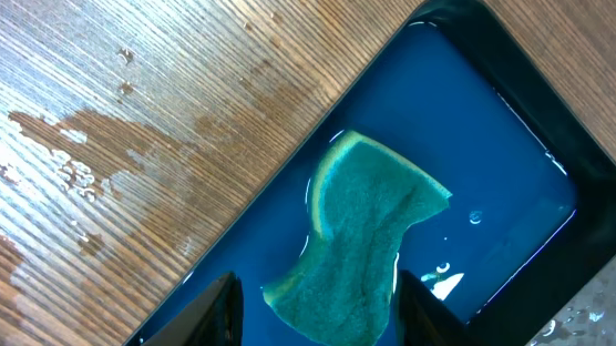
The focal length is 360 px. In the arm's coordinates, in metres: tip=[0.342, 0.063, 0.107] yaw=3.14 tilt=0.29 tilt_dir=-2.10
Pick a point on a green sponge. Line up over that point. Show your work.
Green sponge: at (376, 194)
Going straight down, the gripper lands at: (286, 179)
Offset right in the image ~ 0.045 m
Offset up in the image ~ -0.002 m
Image right, in the arm's axes = (cos(yaw), sin(yaw)) = (cos(3.14), sin(3.14)) = (-1.000, 0.002)
Image up, in the arm's axes = (-sin(yaw), cos(yaw)) = (-0.002, -1.000)
Move = offset right * image right + offset up * image up = 0.045 * (-1.000, 0.002) + (-0.002) * (-0.002, -1.000) = (-0.045, 0.002) m
Target = tip + move = (0.342, 0.063) + (-0.045, 0.002) = (0.297, 0.065) m
Distance to move = sqrt((-0.045)**2 + 0.002**2) = 0.045 m
Lined up already (within 0.02 m)? 0.045 >= 0.02, so no
